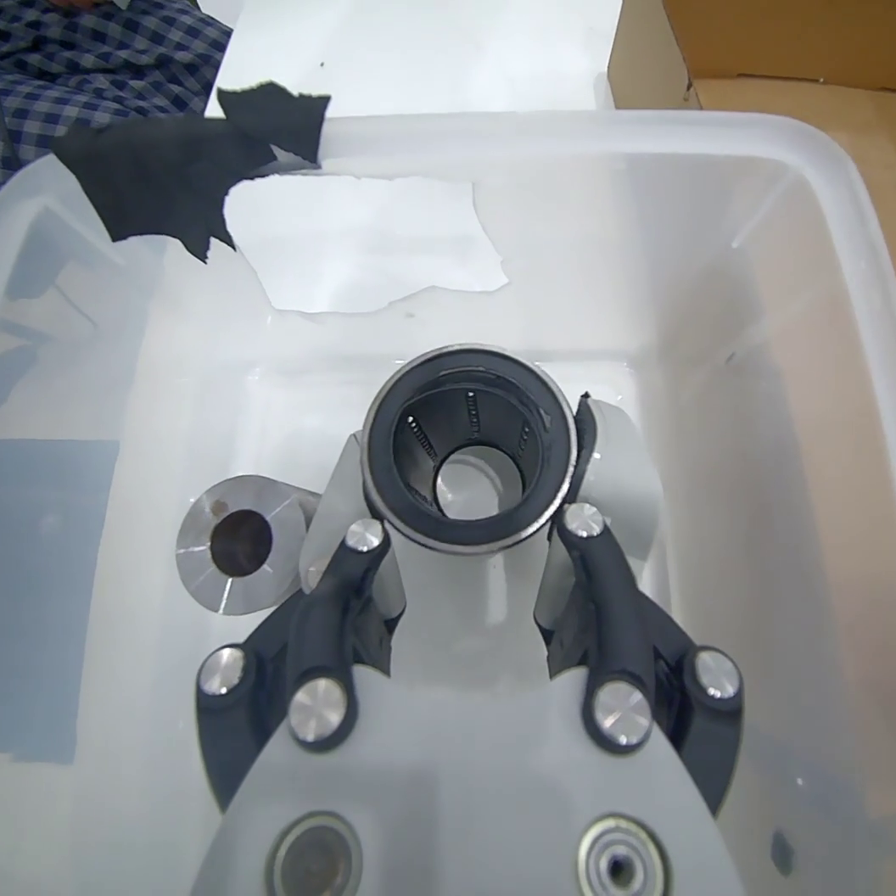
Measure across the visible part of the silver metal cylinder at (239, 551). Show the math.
Physical size ≈ 3.8 cm
Endpoints: (225, 614), (257, 475)
Size in pixels = √((257 - 225)² + (614 - 475)²) = 143 px
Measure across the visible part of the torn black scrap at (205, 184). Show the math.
Physical size ≈ 2.9 cm
Endpoints: (188, 113), (218, 239)
Size in pixels = √((218 - 188)² + (239 - 113)²) = 130 px
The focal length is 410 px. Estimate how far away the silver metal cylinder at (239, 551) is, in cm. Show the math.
Distance = focal length · physical size / size in pixels = 410 · 3.8 / 143 = 10.9 cm
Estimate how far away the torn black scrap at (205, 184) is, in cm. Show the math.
Distance = focal length · physical size / size in pixels = 410 · 2.9 / 130 = 9.1 cm
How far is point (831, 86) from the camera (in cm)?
21.2
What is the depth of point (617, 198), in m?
0.097
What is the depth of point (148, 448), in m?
0.166
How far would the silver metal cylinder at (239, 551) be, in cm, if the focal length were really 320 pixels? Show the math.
Distance = focal length · physical size / size in pixels = 320 · 3.8 / 143 = 8.5 cm
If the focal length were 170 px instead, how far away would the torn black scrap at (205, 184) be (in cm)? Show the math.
Distance = focal length · physical size / size in pixels = 170 · 2.9 / 130 = 3.8 cm
